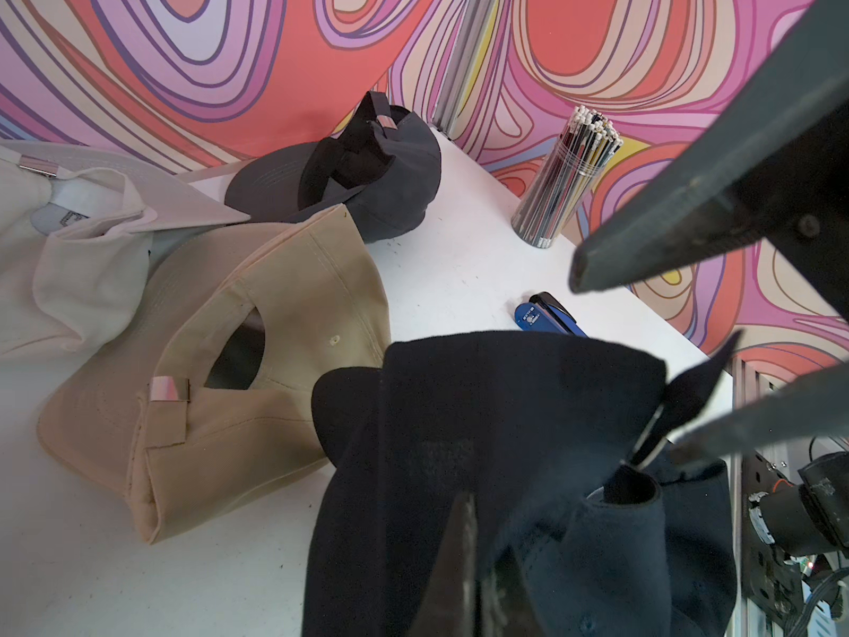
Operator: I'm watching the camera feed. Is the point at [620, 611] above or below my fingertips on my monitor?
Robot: Below.
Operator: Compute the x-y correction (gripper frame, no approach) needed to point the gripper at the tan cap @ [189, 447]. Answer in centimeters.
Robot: 15 centimeters left, 6 centimeters down.
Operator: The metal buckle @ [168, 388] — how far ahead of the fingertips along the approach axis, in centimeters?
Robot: Roughly 10 centimeters.
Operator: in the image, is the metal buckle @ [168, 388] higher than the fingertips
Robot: Yes.
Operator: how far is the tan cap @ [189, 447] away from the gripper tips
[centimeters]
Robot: Roughly 18 centimeters.
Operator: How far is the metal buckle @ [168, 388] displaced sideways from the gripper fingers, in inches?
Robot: 7 inches left.
